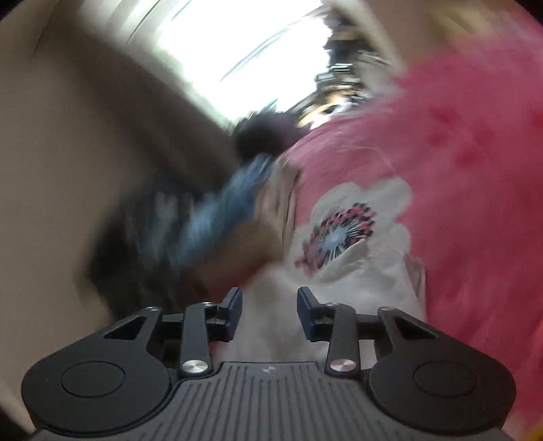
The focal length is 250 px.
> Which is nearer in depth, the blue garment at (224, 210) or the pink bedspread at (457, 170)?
pink bedspread
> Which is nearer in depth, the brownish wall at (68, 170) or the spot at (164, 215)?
spot at (164, 215)
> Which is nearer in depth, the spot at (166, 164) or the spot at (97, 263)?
spot at (97, 263)
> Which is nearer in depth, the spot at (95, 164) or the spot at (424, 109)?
spot at (424, 109)
